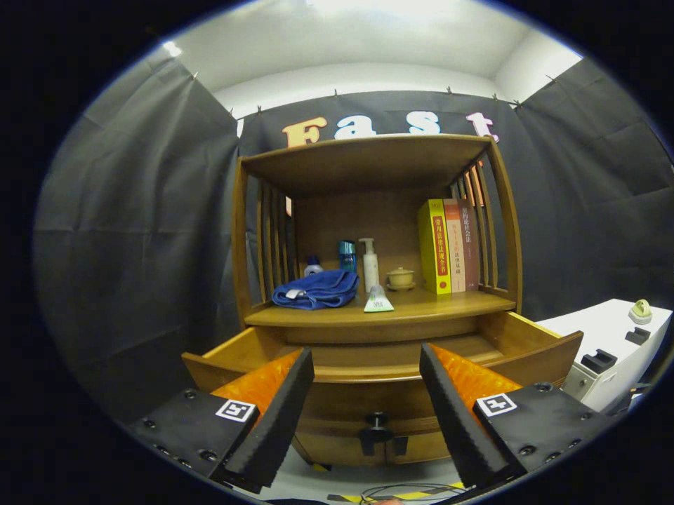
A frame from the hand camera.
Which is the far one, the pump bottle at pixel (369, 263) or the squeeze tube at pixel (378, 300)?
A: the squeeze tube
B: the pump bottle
B
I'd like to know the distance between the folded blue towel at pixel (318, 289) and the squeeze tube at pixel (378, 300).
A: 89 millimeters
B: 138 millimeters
B
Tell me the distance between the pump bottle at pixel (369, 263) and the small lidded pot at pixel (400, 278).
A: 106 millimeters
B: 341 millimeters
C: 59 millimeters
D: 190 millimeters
A
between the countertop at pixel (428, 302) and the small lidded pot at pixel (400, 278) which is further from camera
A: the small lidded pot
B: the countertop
A
